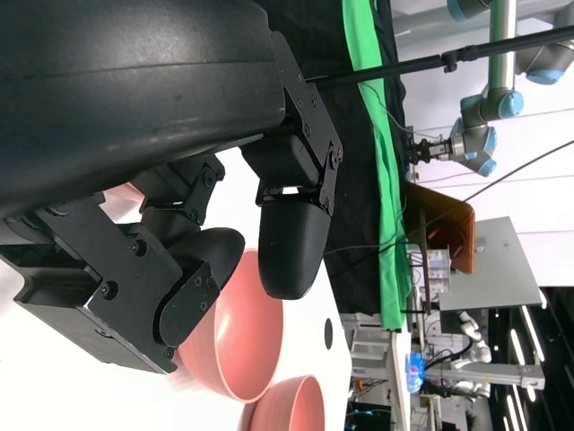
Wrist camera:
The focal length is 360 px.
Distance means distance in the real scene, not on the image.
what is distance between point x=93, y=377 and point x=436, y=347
341.4 centimeters
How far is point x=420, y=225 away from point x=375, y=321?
35.3 centimeters
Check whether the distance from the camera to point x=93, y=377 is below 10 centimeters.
no
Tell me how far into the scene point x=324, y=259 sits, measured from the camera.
105.3 centimeters
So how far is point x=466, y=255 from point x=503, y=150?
170.9 centimeters
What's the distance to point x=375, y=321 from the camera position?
112.9 centimeters
